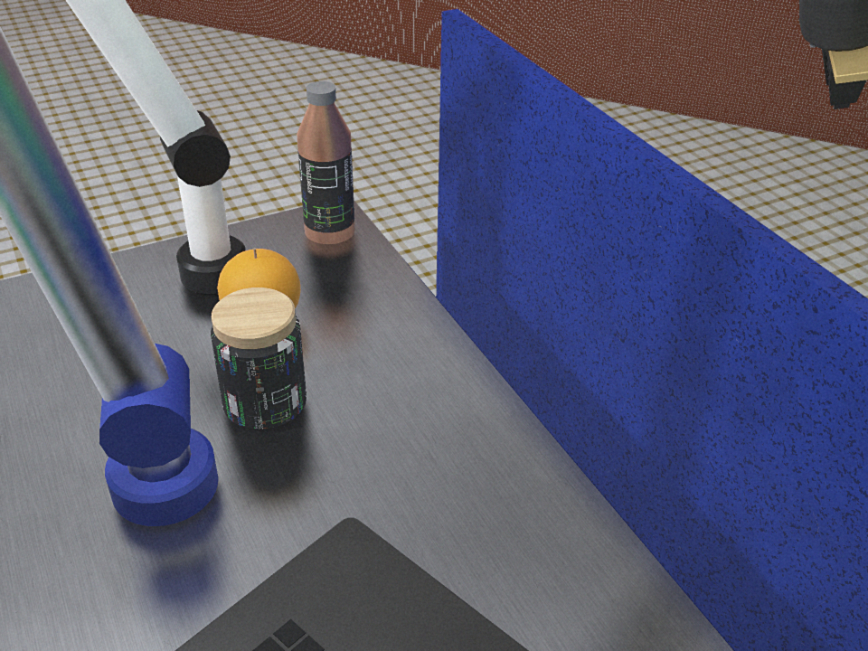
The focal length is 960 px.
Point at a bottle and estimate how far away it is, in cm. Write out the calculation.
Pixel: (325, 168)
Opposite edges: (319, 81), (332, 243)
Span in the image = √((332 − 319)² + (243 − 81)²) = 163 px
Actual span ≈ 17.8 cm
Depth = focal length × actual span / span in the image = 960 × 17.8 / 163 = 104.8 cm
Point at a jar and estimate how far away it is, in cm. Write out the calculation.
Pixel: (259, 357)
Opposite edges: (250, 287), (267, 427)
Span in the image = √((267 − 250)² + (427 − 287)²) = 141 px
Actual span ≈ 12.2 cm
Depth = focal length × actual span / span in the image = 960 × 12.2 / 141 = 83.1 cm
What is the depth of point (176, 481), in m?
0.745
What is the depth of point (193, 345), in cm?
92.7
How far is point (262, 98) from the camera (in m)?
3.164
